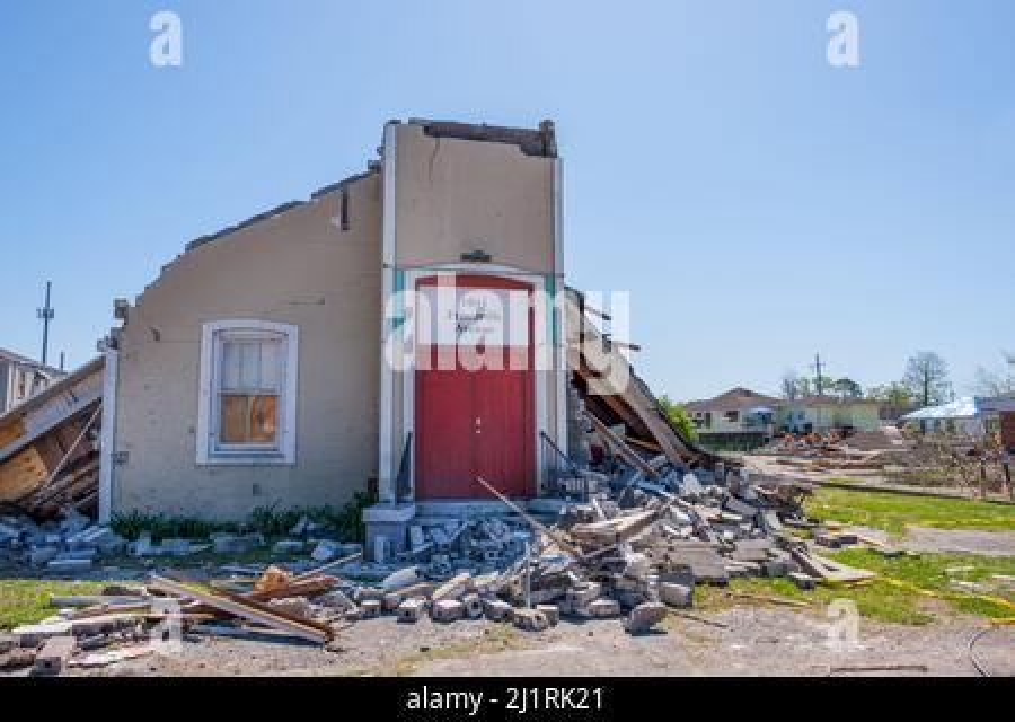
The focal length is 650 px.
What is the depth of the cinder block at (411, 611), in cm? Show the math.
Edges: (395, 610), (427, 610)
Actual size: about 27.5 cm
Size in the image = 427 - 395 = 32 px
Depth = focal length * actual size / size in the image = 650 * 27.5 / 32 = 558.6 cm
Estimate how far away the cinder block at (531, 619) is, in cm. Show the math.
Edges: (512, 618), (549, 621)
Actual size: about 31.3 cm
Size in the image = sqrt((549 - 512)^2 + (621 - 618)^2) = 37 px
Depth = focal length * actual size / size in the image = 650 * 31.3 / 37 = 549.9 cm
